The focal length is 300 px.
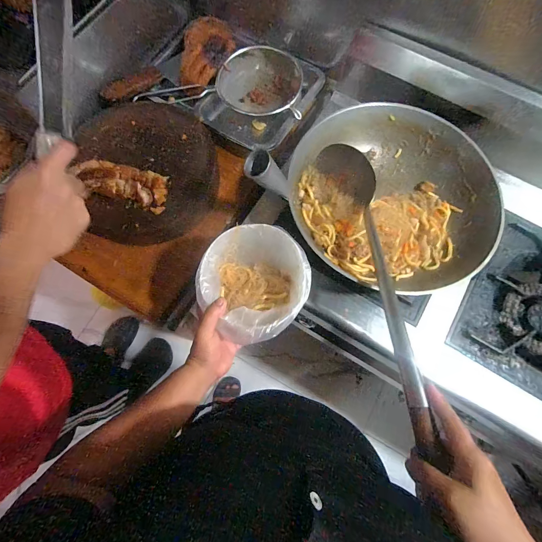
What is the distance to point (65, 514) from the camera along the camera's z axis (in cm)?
26.9

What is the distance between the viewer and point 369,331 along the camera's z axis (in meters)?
0.495

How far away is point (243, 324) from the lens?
37.8 cm

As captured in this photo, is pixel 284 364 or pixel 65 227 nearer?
pixel 65 227

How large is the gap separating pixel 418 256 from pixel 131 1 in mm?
718

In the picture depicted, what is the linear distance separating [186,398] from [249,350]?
3.280ft

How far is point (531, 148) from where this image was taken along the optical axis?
78.2cm

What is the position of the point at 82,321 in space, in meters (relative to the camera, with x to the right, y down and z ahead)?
(-0.820, 0.223, 1.257)

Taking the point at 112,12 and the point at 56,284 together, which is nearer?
the point at 112,12

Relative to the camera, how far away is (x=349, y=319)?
0.509 m

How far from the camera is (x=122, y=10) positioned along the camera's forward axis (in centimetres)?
57.6

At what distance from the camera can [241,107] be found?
65.7 centimetres

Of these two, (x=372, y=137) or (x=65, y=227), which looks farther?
(x=372, y=137)

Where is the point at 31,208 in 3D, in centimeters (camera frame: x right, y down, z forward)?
(-26.8, -6.9, 32.5)

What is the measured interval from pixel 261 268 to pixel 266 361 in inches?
38.17

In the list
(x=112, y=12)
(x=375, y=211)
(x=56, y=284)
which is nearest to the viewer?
(x=375, y=211)

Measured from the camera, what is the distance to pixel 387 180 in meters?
0.588

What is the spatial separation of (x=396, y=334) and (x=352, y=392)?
3.424ft

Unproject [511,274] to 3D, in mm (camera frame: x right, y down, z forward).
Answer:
(443, 9, 569)

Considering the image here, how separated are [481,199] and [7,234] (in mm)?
680

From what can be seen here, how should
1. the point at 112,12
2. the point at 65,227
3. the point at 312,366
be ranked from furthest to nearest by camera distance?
the point at 312,366, the point at 112,12, the point at 65,227

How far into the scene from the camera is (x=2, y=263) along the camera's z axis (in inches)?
12.17

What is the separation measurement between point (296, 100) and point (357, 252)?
346 millimetres
